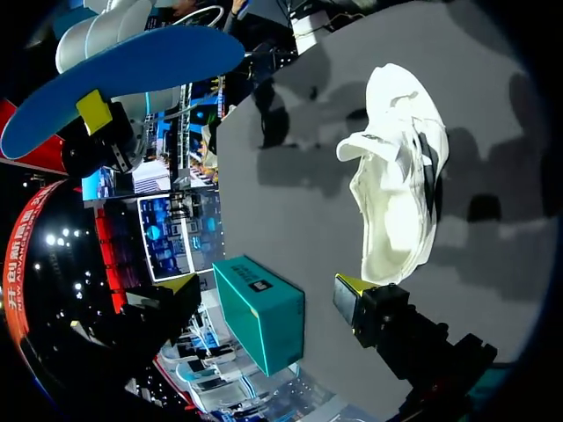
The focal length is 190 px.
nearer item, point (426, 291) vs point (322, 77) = point (426, 291)
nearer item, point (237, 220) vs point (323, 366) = point (323, 366)
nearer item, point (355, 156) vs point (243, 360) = point (355, 156)
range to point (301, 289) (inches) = 18
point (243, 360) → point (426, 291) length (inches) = 237
